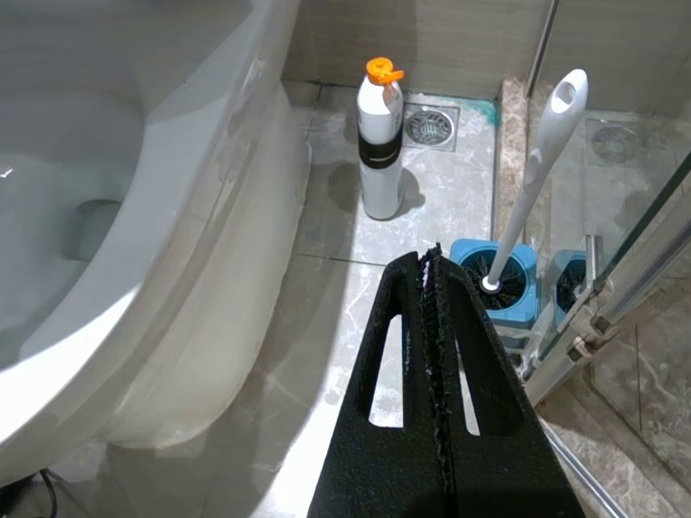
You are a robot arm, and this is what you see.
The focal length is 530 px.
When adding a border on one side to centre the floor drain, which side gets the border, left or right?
right
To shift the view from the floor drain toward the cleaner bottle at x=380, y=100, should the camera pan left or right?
left
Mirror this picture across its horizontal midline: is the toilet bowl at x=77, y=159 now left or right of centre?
left
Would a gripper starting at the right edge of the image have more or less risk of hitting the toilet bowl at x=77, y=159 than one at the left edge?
less
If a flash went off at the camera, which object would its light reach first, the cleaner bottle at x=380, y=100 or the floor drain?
the floor drain
